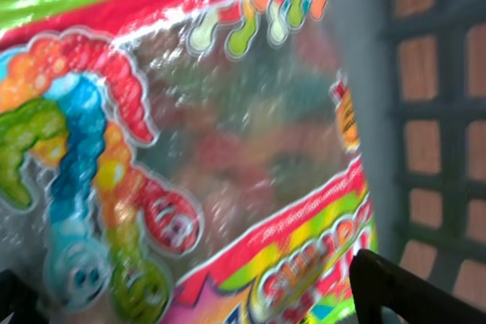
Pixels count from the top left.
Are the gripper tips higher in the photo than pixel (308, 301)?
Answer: yes
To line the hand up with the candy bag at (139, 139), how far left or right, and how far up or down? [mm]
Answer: left: 17 / up: 44
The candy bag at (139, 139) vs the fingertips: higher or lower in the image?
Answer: higher
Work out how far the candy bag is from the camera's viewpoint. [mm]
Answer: 75
